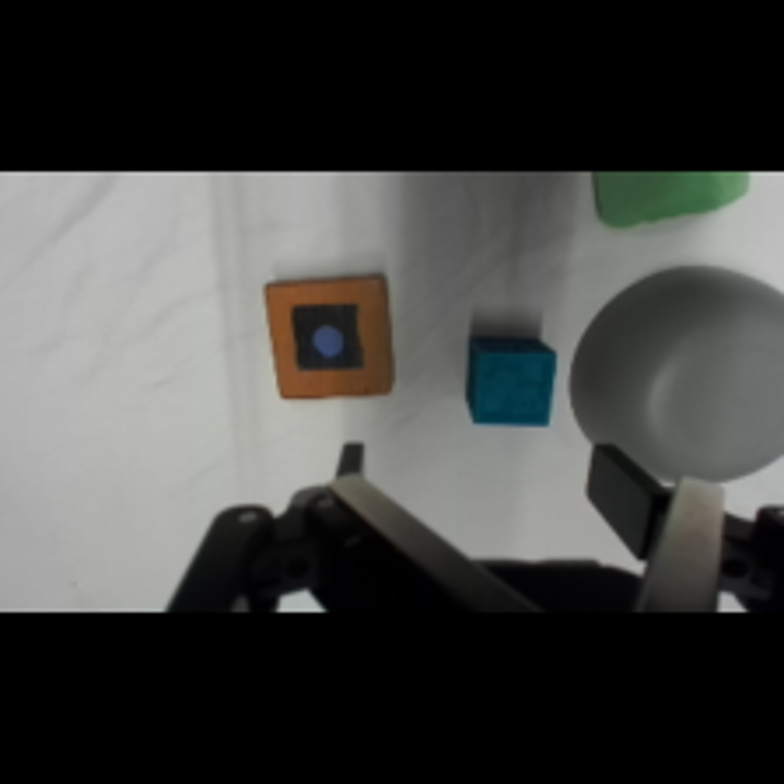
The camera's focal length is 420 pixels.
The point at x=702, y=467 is 0.05 meters above the work surface.
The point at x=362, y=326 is 0.03 meters above the work surface.
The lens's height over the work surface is 0.35 meters.
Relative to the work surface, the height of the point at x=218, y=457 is 0.00 meters.
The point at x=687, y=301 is 0.03 meters above the work surface.
